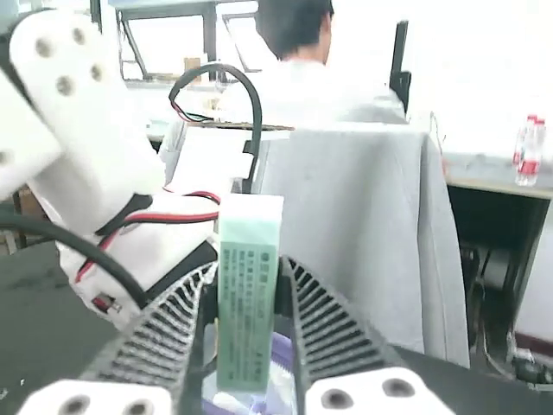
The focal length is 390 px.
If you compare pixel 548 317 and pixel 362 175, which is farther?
pixel 548 317

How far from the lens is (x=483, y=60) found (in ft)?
5.82

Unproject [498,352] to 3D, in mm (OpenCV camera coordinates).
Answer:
(898, 592, 1555)

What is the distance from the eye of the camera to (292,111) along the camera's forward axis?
737mm

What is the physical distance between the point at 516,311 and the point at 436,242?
4.201ft

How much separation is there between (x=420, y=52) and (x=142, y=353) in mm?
2073

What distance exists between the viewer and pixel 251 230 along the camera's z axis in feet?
0.39

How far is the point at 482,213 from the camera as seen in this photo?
1563 millimetres

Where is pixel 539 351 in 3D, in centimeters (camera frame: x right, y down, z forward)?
(109.3, 60.7, 159.7)

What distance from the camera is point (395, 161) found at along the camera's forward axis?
1.877 ft

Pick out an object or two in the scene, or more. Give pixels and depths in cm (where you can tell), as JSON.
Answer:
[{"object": "desk", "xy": [493, 168]}, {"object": "green eraser", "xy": [248, 294], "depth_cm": 12.2}, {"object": "grey jacket", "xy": [363, 233], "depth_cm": 60.0}]

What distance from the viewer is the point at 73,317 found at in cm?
49.2

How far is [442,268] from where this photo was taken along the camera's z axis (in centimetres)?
59.7

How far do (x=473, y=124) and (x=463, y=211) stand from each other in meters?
0.50

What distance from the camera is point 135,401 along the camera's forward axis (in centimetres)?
7.3

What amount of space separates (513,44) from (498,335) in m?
1.25

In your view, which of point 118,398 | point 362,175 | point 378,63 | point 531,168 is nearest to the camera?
point 118,398

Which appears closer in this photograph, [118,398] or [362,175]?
[118,398]
